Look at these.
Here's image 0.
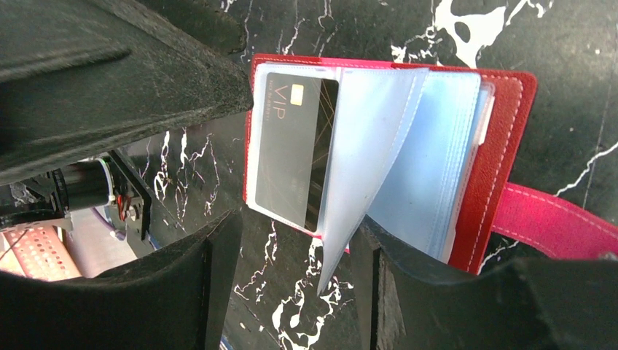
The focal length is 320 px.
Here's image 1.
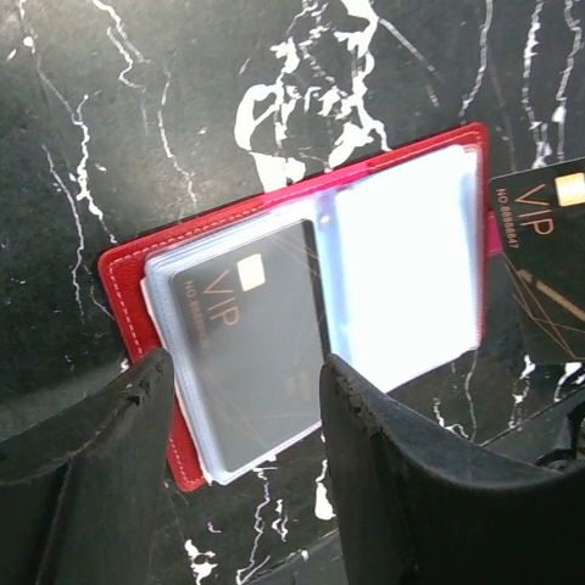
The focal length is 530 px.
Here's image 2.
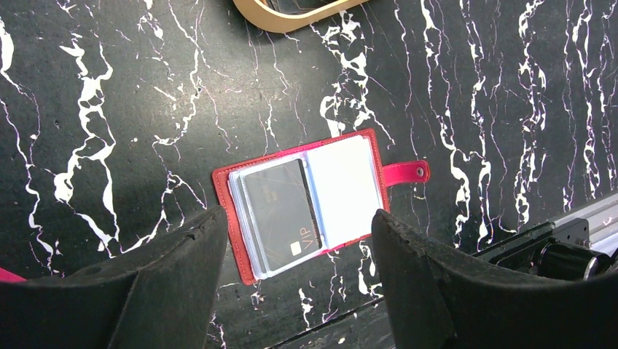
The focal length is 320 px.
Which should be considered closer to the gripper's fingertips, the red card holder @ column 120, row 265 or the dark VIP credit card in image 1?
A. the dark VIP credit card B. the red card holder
B
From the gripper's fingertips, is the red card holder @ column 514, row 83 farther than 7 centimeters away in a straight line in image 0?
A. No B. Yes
B
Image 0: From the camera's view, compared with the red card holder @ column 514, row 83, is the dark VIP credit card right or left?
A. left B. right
A
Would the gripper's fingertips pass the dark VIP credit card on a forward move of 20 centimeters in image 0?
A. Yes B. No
A
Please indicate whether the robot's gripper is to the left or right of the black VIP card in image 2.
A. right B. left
A
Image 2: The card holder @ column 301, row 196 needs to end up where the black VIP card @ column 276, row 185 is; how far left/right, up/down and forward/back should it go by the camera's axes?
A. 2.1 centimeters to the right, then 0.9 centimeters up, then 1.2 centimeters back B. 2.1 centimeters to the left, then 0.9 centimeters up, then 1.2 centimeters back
B
